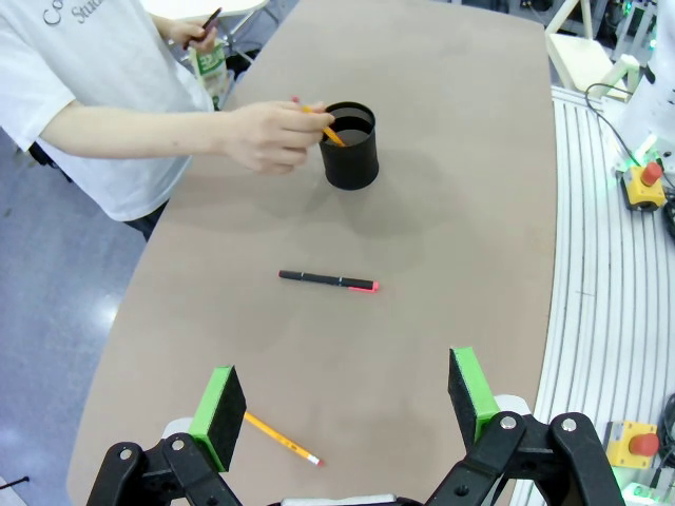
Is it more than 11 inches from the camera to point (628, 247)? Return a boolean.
true
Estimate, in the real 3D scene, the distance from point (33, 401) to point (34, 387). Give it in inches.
3.0
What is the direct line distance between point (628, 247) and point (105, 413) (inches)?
37.5
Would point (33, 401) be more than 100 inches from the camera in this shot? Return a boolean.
false
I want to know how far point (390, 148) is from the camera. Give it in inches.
22.9
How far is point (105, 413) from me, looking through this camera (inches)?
18.4
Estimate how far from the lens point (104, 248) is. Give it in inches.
69.5
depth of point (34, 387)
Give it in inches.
59.0
